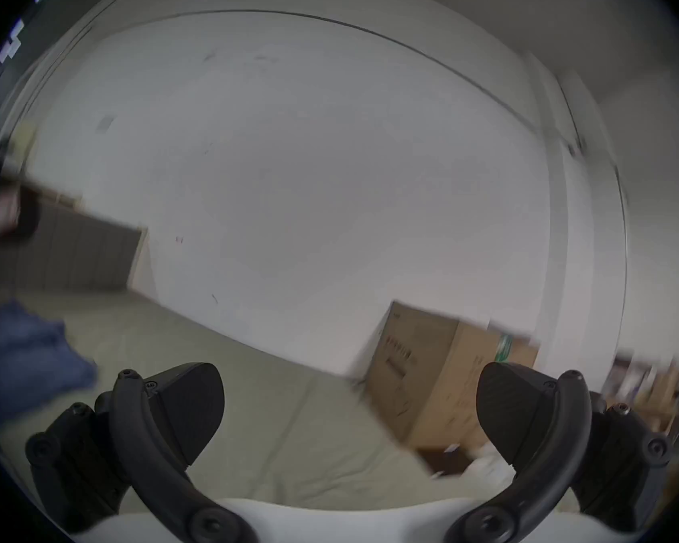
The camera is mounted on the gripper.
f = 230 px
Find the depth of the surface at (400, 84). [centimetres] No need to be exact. 131 cm.
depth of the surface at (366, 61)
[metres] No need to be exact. 1.28 m.
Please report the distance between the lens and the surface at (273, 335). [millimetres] 1151 mm.
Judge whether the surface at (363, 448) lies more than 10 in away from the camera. Yes.
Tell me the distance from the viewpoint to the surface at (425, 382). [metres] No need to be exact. 0.69 m.
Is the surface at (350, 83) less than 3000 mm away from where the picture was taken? Yes.
